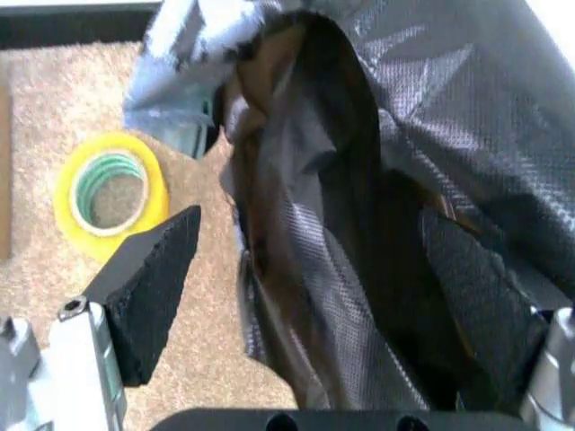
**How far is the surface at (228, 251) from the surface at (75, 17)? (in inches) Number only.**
12.9

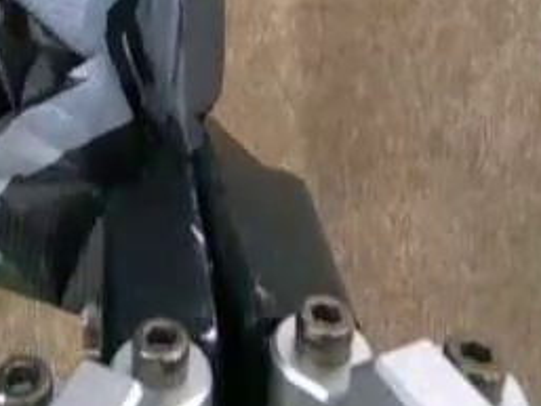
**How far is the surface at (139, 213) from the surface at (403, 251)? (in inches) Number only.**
11.5

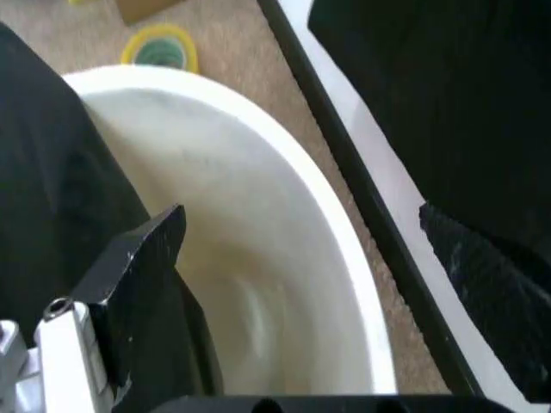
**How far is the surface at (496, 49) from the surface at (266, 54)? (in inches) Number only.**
15.9

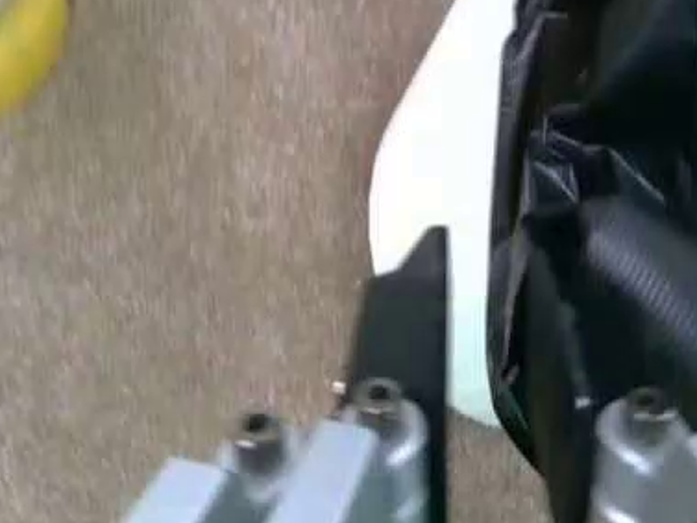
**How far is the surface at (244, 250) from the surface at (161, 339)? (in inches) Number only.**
2.4

